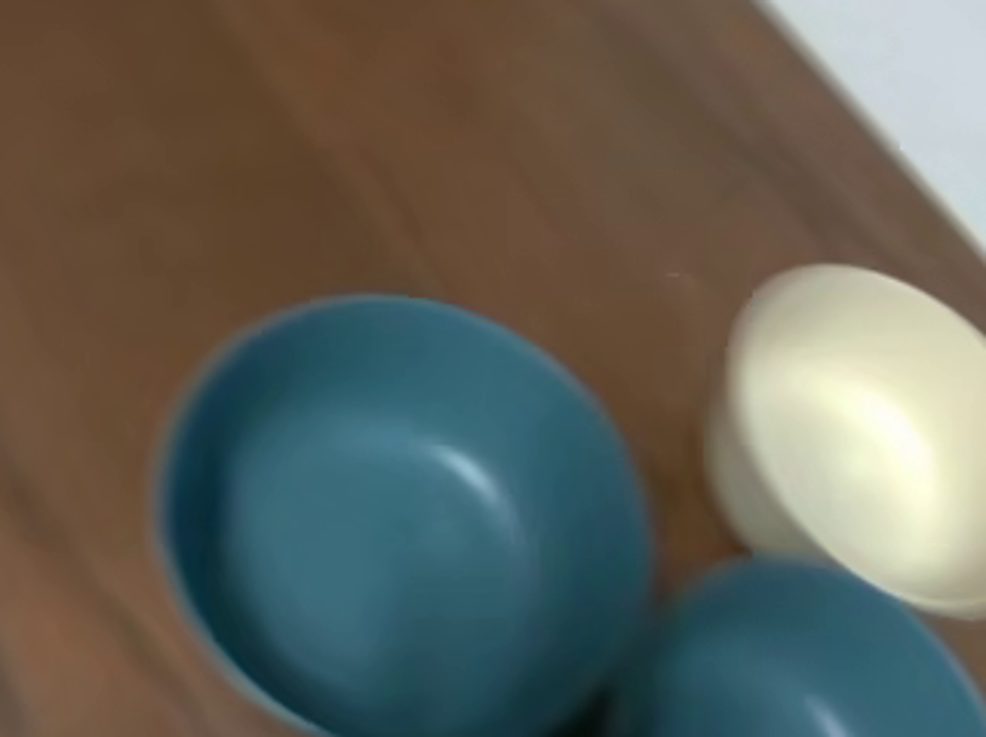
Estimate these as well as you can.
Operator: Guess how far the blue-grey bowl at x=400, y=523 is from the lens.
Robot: 15.7 in
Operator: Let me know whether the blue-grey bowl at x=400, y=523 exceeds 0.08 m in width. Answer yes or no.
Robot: yes
